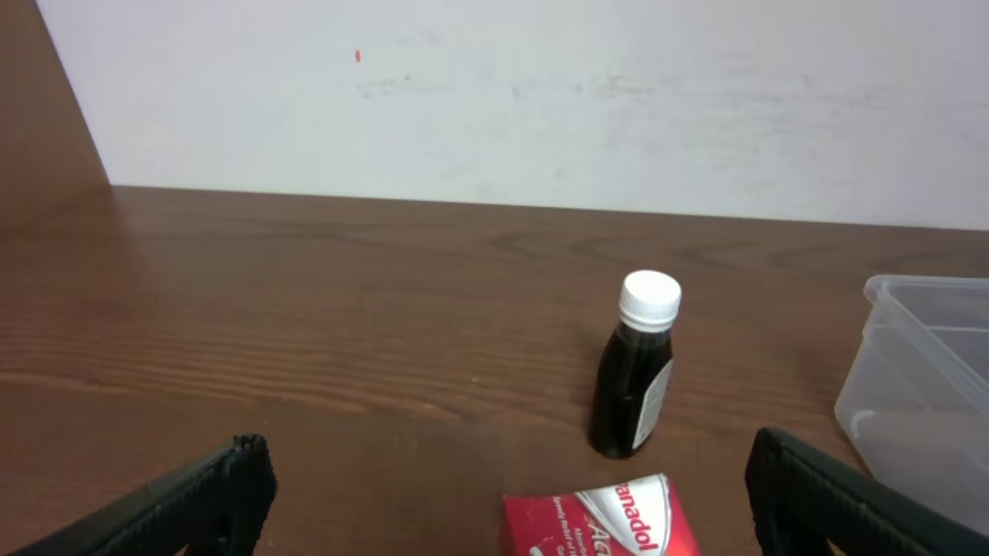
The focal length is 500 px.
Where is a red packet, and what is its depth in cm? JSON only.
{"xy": [615, 519], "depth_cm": 22.9}
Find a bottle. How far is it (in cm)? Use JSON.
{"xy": [637, 360], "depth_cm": 26.8}
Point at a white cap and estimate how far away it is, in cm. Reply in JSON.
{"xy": [651, 291], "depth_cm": 25.6}
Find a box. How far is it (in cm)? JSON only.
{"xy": [912, 410], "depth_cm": 24.8}
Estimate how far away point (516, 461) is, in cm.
29.9
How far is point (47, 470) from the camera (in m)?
0.29
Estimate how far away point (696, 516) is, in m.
0.27
